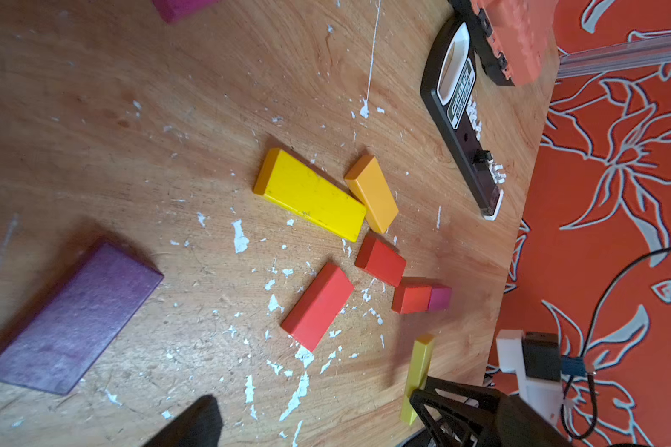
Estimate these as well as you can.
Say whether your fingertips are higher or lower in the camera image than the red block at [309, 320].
lower
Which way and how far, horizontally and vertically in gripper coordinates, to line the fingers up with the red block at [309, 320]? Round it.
left 4 cm and down 6 cm
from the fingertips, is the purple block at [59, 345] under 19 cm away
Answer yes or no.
yes
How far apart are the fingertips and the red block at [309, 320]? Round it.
13 cm
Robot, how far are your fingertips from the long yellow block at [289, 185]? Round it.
13 cm
